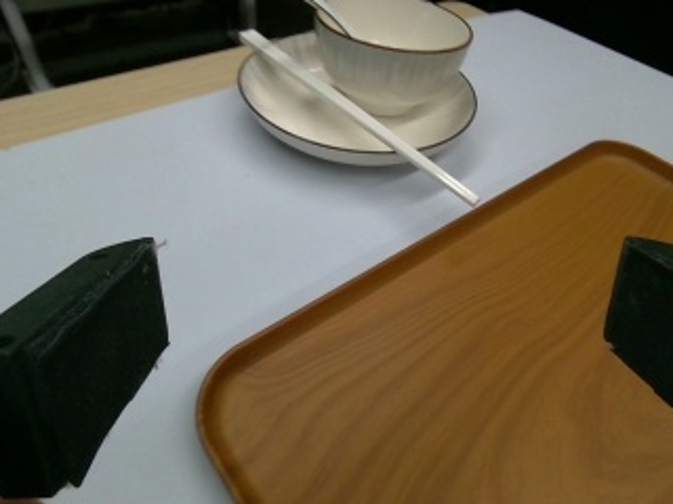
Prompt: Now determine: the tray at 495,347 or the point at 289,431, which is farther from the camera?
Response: tray at 495,347

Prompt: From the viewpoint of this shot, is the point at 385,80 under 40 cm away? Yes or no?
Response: yes

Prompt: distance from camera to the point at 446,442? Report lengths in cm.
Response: 19.5

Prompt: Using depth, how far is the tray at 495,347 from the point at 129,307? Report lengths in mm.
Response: 194

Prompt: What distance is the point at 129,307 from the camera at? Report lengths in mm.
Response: 78

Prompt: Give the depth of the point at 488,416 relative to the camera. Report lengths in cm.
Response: 20.4

